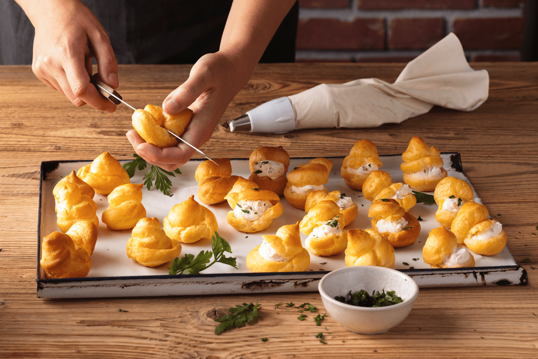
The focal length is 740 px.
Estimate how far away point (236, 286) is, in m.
0.714
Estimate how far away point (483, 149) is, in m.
1.021
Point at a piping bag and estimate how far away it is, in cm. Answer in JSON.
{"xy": [378, 95], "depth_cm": 108.6}
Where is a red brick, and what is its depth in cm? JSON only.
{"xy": [340, 34], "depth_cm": 161.3}
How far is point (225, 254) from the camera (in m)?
0.780
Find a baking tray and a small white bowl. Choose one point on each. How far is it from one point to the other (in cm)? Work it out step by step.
Baking tray: at (243, 280), depth ≈ 71.2 cm
Small white bowl: at (369, 284), depth ≈ 69.1 cm
Gap across the image ≈ 12.0 cm
Depth gap = 71.2 - 69.1 = 2.1 cm
Total distance = √(gap across the image² + depth gap²) = √(12.0² + 2.1²) = 12.2 cm
